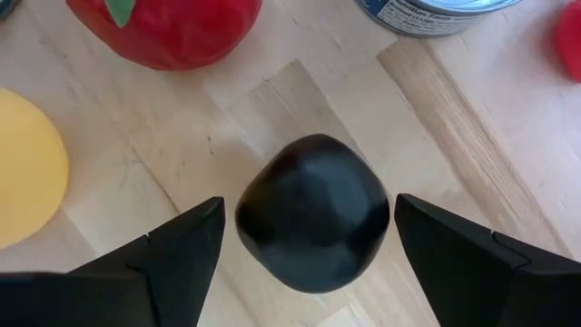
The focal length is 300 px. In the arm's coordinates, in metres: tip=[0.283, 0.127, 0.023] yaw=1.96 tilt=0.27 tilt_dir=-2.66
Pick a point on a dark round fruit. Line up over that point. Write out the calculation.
Dark round fruit: at (312, 213)
Where the gripper would land: (317, 211)
Error right in the image ~ -0.003 m
Error up in the image ~ 0.003 m
Image right, in the arm's axes = (cos(yaw), sin(yaw)) = (cos(1.96), sin(1.96)) = (-0.379, 0.925)
Image up, in the arm's axes = (-sin(yaw), cos(yaw)) = (-0.925, -0.379)
Move = error right * image right + error up * image up = -0.003 * (-0.379, 0.925) + 0.003 * (-0.925, -0.379) = (-0.002, -0.004) m
New position = tip + move = (0.283, 0.127) + (-0.002, -0.004) = (0.281, 0.123) m
Distance to move = sqrt((-0.002)**2 + (-0.004)**2) = 0.004 m
Lined up before moving (within 0.02 m)? 0.004 < 0.02, so yes
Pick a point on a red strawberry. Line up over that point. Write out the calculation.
Red strawberry: at (168, 26)
Where the gripper would land: (317, 211)
Error right in the image ~ -0.045 m
Error up in the image ~ 0.059 m
Image right, in the arm's axes = (cos(yaw), sin(yaw)) = (cos(1.96), sin(1.96)) = (-0.379, 0.925)
Image up, in the arm's axes = (-sin(yaw), cos(yaw)) = (-0.925, -0.379)
Move = error right * image right + error up * image up = -0.045 * (-0.379, 0.925) + 0.059 * (-0.925, -0.379) = (-0.038, -0.064) m
New position = tip + move = (0.283, 0.127) + (-0.038, -0.064) = (0.245, 0.063) m
Distance to move = sqrt((-0.038)**2 + (-0.064)**2) = 0.074 m
Lined up before moving (within 0.02 m)? 0.074 >= 0.02, so no
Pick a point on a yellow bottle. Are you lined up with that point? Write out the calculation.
Yellow bottle: at (26, 168)
Where the gripper would land: (317, 211)
Error right in the image ~ -0.113 m
Error up in the image ~ 0.015 m
Image right, in the arm's axes = (cos(yaw), sin(yaw)) = (cos(1.96), sin(1.96)) = (-0.379, 0.925)
Image up, in the arm's axes = (-sin(yaw), cos(yaw)) = (-0.925, -0.379)
Move = error right * image right + error up * image up = -0.113 * (-0.379, 0.925) + 0.015 * (-0.925, -0.379) = (0.029, -0.110) m
New position = tip + move = (0.283, 0.127) + (0.029, -0.110) = (0.312, 0.017) m
Distance to move = sqrt(0.029**2 + (-0.110)**2) = 0.114 m
Lined up (within 0.02 m)? 0.114 >= 0.02, so no
